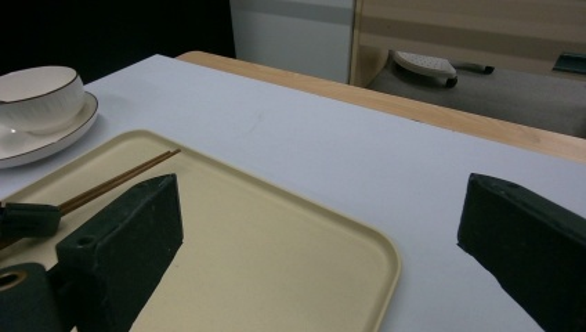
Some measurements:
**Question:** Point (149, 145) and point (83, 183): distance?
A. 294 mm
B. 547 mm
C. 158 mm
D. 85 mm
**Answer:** D.

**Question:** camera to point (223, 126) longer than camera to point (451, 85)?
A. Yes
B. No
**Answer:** B.

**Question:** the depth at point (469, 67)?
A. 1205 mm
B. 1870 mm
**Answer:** B.

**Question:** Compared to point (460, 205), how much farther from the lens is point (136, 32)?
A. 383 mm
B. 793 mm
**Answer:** B.

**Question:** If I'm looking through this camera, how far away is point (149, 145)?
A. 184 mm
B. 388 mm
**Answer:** B.

